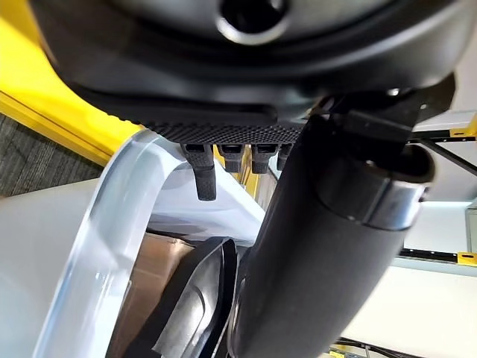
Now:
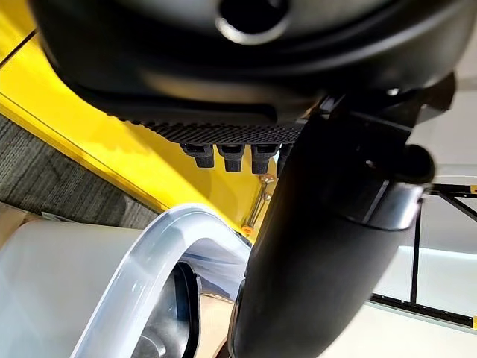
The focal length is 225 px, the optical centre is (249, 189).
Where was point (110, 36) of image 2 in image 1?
on the gripper
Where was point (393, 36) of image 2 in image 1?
on the gripper
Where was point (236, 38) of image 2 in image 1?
on the gripper
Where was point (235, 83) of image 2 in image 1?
on the gripper
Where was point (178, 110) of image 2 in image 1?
on the gripper
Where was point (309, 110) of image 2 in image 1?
on the gripper
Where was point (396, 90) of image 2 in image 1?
on the gripper
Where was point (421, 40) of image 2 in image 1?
on the gripper
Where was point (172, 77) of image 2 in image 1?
on the gripper
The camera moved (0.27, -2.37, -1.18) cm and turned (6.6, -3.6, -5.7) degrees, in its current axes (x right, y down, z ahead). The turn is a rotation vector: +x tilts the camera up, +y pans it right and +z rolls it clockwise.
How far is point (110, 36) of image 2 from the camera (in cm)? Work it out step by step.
In image 1: it moves with the camera, so can't triangulate
Estimated depth: about 4.3 cm
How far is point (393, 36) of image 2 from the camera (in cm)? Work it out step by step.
In image 1: it moves with the camera, so can't triangulate
Estimated depth: about 3.9 cm
